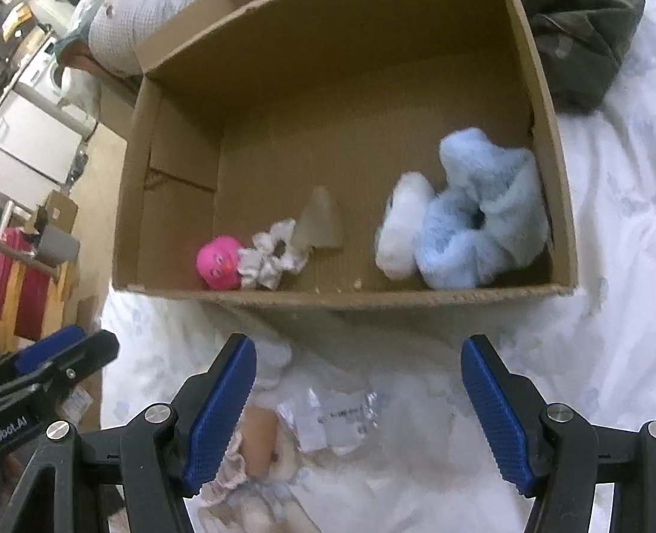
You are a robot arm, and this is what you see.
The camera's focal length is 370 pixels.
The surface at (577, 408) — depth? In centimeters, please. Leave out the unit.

15.2

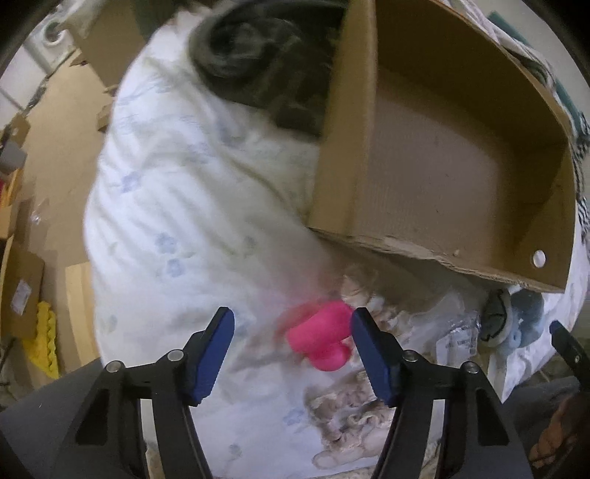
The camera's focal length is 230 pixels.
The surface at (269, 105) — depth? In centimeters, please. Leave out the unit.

16.2

